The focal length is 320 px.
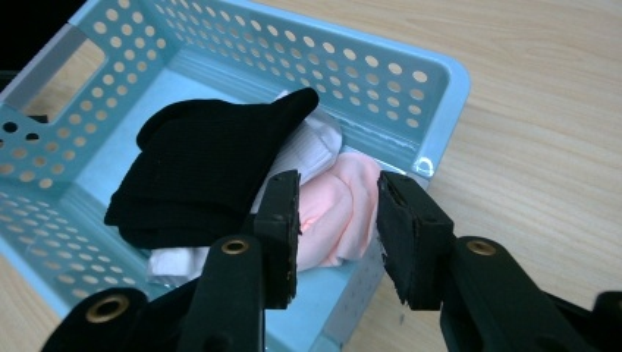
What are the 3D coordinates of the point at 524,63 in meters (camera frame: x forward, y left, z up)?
(0.242, -0.164, 0.085)

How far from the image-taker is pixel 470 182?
0.219 m

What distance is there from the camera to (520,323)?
0.160ft

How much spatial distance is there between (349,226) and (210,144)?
11.9cm

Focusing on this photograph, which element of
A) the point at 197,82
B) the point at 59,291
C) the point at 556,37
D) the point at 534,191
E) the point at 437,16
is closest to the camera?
the point at 59,291

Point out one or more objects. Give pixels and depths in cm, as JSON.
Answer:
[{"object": "pink sock", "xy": [345, 213], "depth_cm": 20.7}, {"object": "basket", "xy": [411, 96], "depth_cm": 19.4}, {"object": "black sock", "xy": [206, 167], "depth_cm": 22.9}, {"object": "white sock", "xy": [308, 147], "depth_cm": 22.0}]

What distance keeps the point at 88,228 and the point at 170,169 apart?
0.100 metres

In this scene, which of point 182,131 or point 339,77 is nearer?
point 339,77

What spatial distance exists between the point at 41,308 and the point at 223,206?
18.8 centimetres

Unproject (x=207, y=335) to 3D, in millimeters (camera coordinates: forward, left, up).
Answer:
(48, 16, -24)

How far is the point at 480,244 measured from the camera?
0.070 m

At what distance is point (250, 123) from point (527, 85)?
20.7 centimetres

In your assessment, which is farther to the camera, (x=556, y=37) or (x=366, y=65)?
(x=556, y=37)

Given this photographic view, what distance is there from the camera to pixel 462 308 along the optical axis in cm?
6.5

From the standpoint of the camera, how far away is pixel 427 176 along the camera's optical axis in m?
0.143

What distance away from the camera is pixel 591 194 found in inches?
7.86

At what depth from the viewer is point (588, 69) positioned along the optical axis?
22.9 cm

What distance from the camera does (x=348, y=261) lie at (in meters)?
0.217
